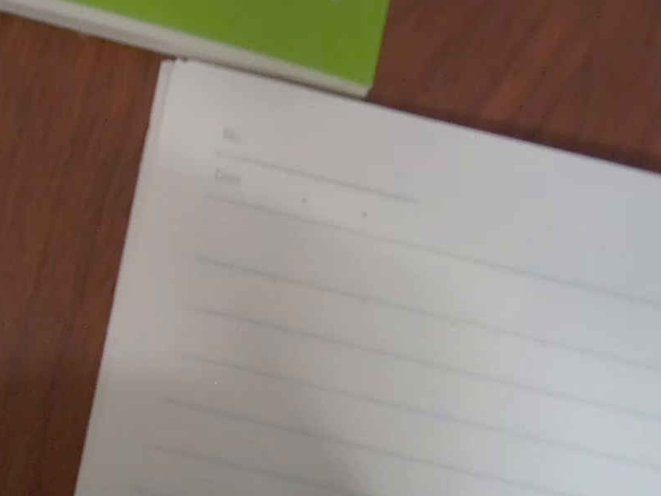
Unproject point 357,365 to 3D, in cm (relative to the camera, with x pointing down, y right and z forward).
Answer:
(2.1, 0.4, 10.6)

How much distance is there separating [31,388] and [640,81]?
127 millimetres

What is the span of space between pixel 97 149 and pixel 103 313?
28 mm

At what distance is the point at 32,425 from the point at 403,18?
0.317ft

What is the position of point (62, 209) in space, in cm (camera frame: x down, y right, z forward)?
(-0.7, -4.8, 9.2)

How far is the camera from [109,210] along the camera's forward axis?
3.73 inches

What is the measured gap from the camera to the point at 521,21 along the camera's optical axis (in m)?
0.119

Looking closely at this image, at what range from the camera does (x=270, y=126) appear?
0.103m

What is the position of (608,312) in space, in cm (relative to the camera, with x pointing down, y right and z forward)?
(1.2, 5.1, 12.1)

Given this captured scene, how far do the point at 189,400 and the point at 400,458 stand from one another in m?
0.042

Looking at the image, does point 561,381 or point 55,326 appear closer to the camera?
point 55,326

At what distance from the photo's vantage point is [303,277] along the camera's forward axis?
0.104m

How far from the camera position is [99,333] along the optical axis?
3.67 inches

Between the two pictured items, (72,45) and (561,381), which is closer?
(72,45)

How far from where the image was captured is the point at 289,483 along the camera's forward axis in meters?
0.102

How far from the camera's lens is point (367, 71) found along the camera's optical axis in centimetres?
10.2

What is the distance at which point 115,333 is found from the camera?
93 mm

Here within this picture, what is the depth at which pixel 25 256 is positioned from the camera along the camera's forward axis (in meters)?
0.090

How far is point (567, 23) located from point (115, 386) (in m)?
0.105

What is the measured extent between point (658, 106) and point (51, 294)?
0.119 metres

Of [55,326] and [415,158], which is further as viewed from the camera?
[415,158]
